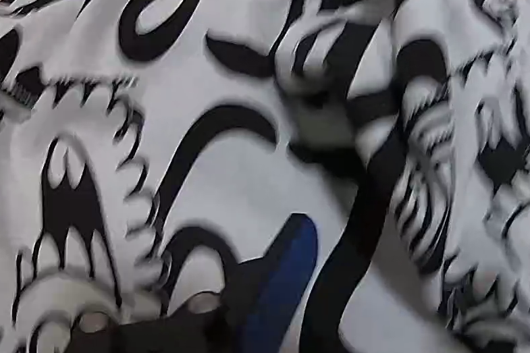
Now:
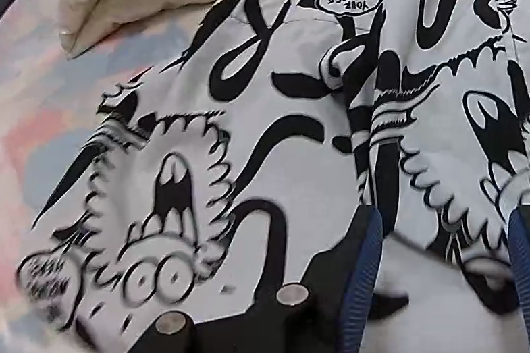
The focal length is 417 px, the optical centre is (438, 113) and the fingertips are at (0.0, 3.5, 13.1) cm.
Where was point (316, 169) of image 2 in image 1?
[266, 185]
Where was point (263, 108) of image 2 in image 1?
[193, 82]
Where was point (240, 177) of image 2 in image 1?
[162, 185]
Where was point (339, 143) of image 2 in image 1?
[296, 152]
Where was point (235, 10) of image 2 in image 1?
out of view
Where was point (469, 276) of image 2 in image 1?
[470, 329]
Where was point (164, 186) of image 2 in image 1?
[57, 191]
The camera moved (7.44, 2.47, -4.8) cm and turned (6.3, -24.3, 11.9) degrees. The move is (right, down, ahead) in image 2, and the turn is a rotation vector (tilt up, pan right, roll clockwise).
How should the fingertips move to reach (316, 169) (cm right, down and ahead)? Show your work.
In image 1: (266, 185)
Lens distortion: significant, but it mostly cancels in the depth
Without the rotation = (266, 185) rotated by (-6.3, 24.3, -11.9) degrees = (471, 242)
Parallax in x = 471 - 316 = 155 px
Pixels from centre = 471 - 438 = 33 px
Depth = (focal length × move right - pixels from centre × move ahead) / parallax = (417 × 7.44 - 33 × (-4.8)) / 155 = (3102.48 - (-158.4)) / 155 = 3260.88 / 155 = 21.0 cm
Right of the camera ≈ -6.4 cm
Down from the camera ≈ 3.0 cm
Offset = (right, down, depth) - fingertips = (-6.4, 3.0, 21.0) - (0.0, 3.5, 13.1) = (-6.4, -0.5, 7.9) cm
Between the fingers? no
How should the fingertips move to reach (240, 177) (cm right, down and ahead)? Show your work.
In image 1: (162, 185)
Lens distortion: significant, but it mostly cancels in the depth
Without the rotation = (162, 185) rotated by (-6.3, 24.3, -11.9) degrees = (387, 251)
Parallax in x = 387 - 240 = 147 px
Pixels from centre = 387 - 438 = -51 px
Depth = (focal length × move right - pixels from centre × move ahead) / parallax = (417 × 7.44 - (-51) × (-4.8)) / 147 = (3102.48 - 244.8) / 147 = 2857.68 / 147 = 19.4 cm
Right of the camera ≈ -10.1 cm
Down from the camera ≈ 3.3 cm
Offset = (right, down, depth) - fingertips = (-10.1, 3.3, 19.4) - (0.0, 3.5, 13.1) = (-10.1, -0.2, 6.3) cm
Between the fingers? no
